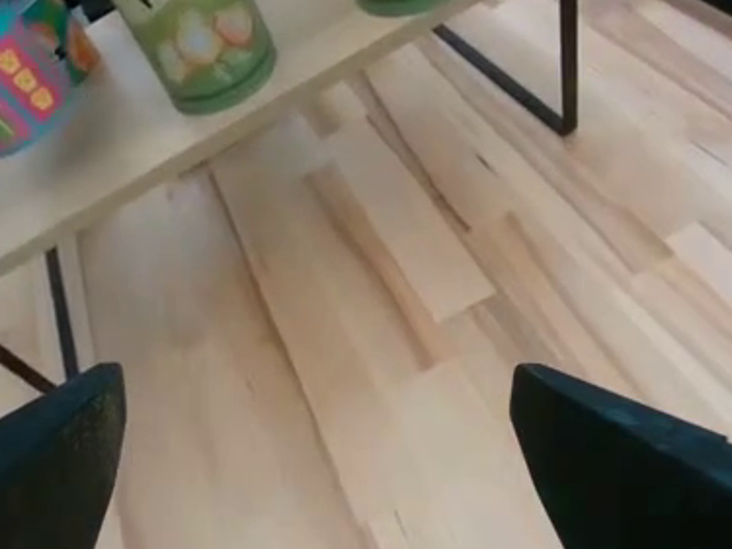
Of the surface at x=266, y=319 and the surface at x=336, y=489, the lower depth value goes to the surface at x=336, y=489.
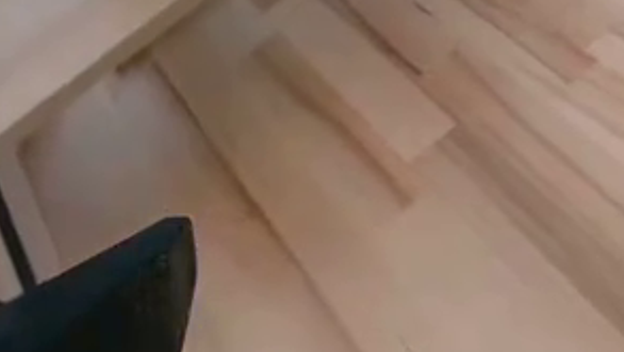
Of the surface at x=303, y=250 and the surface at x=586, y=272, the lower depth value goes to the surface at x=586, y=272.
